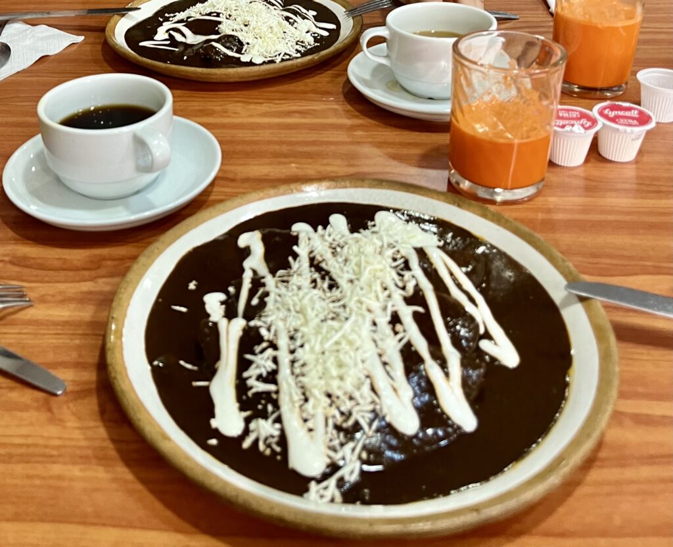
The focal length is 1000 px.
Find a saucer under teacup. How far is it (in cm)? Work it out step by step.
Pixel: (119, 211)
Edge pixels: (10, 198), (219, 168)
Apparent size = sqrt((219 - 10)^2 + (198 - 168)^2) = 211 px
Real size: about 14.0 cm
Distance from the camera = focal length * real size / apparent size = 1000 * 14.0 / 211 = 66.4 cm
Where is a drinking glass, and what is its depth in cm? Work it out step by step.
Pixel: (503, 114)
Edge pixels: (493, 201), (512, 31)
Apparent size = sqrt((512 - 493)^2 + (201 - 31)^2) = 171 px
Real size: about 11.3 cm
Distance from the camera = focal length * real size / apparent size = 1000 * 11.3 / 171 = 66.1 cm
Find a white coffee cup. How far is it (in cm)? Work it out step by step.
Pixel: (106, 146)
Edge pixels: (43, 142), (171, 126)
Apparent size = sqrt((171 - 43)^2 + (142 - 126)^2) = 129 px
Real size: about 8.2 cm
Distance from the camera = focal length * real size / apparent size = 1000 * 8.2 / 129 = 63.6 cm
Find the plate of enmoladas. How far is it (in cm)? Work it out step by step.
Pixel: (361, 357)
Edge pixels: (110, 329), (615, 389)
Apparent size = sqrt((615 - 110)^2 + (389 - 329)^2) = 509 px
Real size: about 26.9 cm
Distance from the camera = focal length * real size / apparent size = 1000 * 26.9 / 509 = 52.8 cm
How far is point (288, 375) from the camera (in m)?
0.516
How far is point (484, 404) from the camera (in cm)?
51.0
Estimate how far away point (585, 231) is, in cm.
64.9
